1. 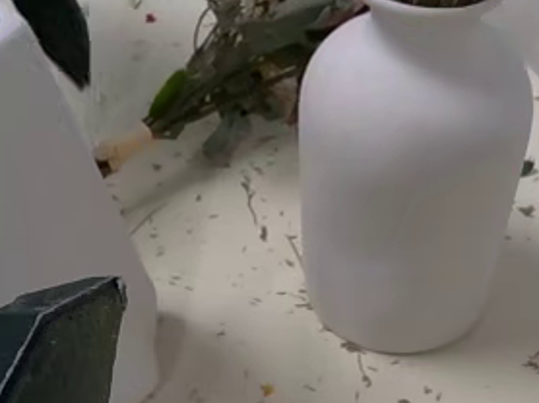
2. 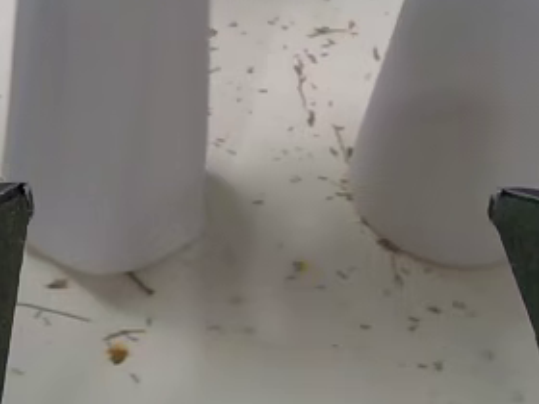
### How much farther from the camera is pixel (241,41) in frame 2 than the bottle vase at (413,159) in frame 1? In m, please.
0.138 meters

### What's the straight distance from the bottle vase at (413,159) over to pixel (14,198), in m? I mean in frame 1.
about 0.112 meters

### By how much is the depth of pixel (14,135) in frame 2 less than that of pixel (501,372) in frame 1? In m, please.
0.052 meters

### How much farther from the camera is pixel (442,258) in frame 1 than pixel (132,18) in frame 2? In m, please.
0.058 meters

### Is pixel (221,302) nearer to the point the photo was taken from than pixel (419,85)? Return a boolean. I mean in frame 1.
false

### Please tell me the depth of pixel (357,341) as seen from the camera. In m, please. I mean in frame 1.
about 0.290 meters

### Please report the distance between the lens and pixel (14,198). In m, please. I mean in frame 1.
about 0.204 meters

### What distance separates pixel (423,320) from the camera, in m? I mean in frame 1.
about 0.275 meters

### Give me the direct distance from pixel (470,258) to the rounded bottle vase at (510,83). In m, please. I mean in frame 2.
about 0.083 meters

